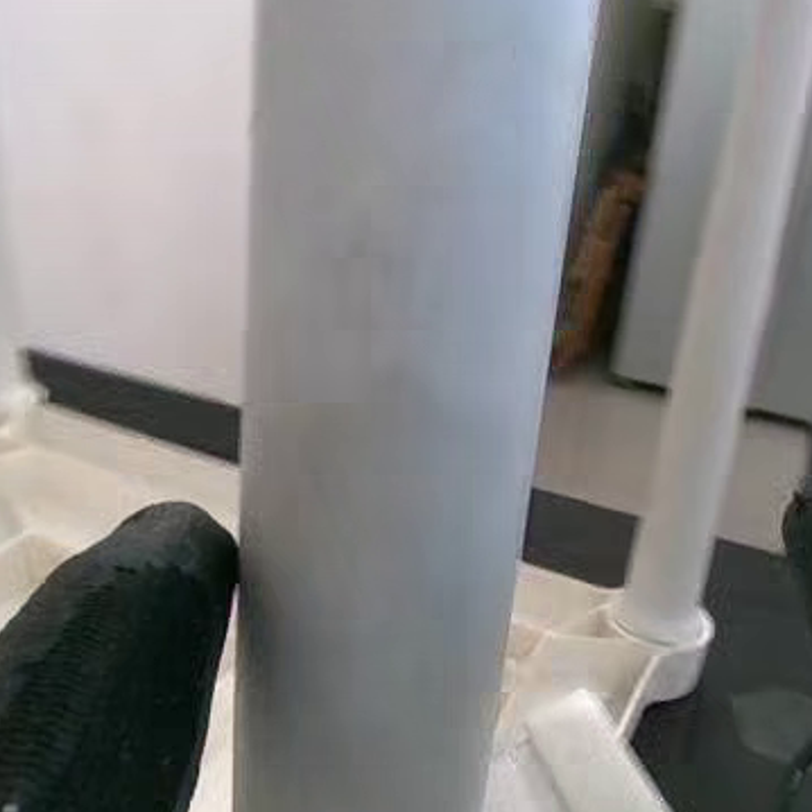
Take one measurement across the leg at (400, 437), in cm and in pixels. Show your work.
Actual size ≈ 2.8 cm
Edge pixels: (242, 432), (536, 443)
Apparent size = √((536 - 242)² + (443 - 432)²) = 294 px
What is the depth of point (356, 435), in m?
0.08
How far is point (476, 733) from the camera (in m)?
0.09
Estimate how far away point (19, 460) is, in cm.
56.7
